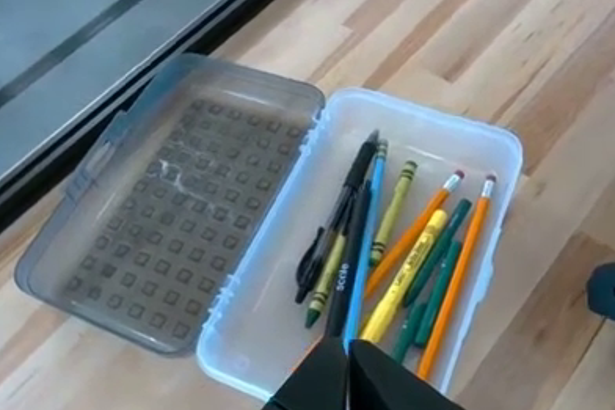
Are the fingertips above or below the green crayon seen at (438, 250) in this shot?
Below.

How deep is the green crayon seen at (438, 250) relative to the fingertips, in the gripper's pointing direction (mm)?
Roughly 213mm.

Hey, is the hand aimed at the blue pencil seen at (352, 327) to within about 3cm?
No.

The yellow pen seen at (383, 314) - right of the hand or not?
Yes.

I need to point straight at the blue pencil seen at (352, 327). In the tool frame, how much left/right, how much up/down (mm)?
Right by 17mm, down by 72mm.

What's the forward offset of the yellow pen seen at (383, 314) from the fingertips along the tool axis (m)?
Roughly 0.178m.

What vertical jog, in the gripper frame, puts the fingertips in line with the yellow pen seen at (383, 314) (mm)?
Down by 67mm.

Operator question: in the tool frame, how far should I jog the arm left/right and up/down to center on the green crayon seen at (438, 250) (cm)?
Right by 7.4cm, down by 3.8cm.

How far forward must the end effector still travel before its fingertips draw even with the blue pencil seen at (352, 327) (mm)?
Roughly 171mm.

